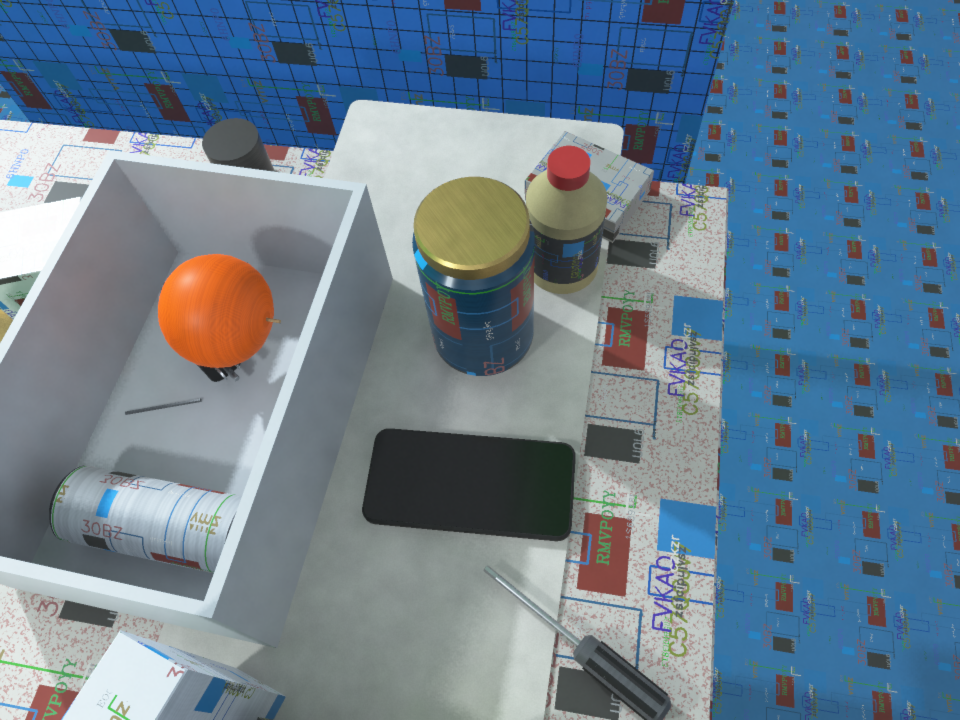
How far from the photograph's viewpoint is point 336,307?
521mm

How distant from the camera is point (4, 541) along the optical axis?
51.8 cm

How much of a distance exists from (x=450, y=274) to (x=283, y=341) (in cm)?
20.3

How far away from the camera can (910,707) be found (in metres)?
1.231

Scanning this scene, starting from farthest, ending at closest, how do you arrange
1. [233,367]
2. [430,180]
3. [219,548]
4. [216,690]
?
[430,180] > [233,367] > [219,548] > [216,690]

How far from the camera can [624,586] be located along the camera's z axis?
1.714ft

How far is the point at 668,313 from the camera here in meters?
0.620

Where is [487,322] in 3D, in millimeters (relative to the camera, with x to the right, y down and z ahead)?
(5, -26, 522)

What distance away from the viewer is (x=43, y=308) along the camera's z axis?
51.9cm

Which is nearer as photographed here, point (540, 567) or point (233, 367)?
point (540, 567)

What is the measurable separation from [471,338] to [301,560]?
0.639 ft

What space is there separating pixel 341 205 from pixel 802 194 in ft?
4.738

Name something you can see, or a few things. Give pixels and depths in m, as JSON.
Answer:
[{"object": "bottle", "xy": [566, 221], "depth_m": 0.552}, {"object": "phone", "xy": [471, 484], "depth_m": 0.551}]

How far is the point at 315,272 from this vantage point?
650 millimetres

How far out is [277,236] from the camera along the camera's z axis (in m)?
0.613

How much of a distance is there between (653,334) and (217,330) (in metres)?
0.329

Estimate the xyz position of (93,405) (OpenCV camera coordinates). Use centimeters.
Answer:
(-29.6, 3.5, 58.8)

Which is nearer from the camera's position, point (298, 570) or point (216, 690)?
point (216, 690)
